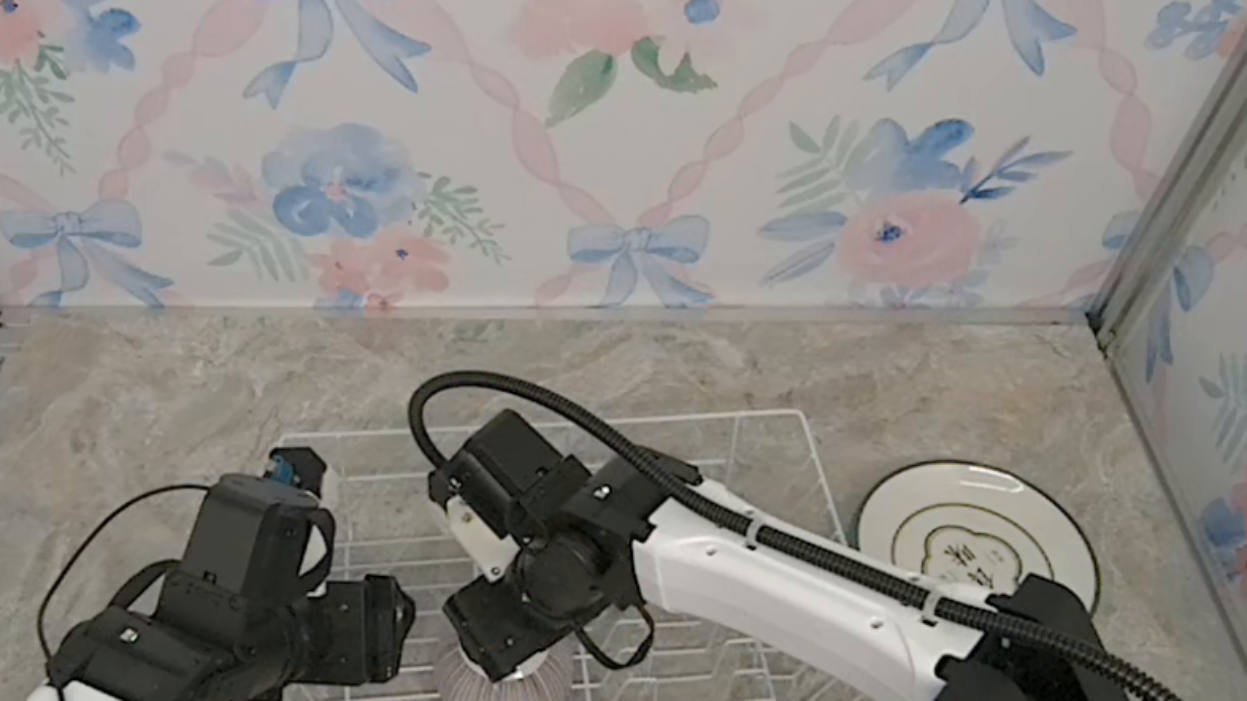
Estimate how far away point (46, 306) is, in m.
1.254
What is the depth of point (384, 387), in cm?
117.9
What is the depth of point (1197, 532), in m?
1.124
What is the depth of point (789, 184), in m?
1.144
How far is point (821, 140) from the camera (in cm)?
110.9
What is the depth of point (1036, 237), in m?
1.203
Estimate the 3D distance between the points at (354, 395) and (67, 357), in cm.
30.1
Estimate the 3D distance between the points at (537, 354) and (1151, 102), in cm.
60.4
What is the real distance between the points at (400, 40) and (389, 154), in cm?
12.0
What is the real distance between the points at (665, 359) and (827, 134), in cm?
26.3
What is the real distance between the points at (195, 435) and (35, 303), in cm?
26.8
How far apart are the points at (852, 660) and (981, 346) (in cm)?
75.3
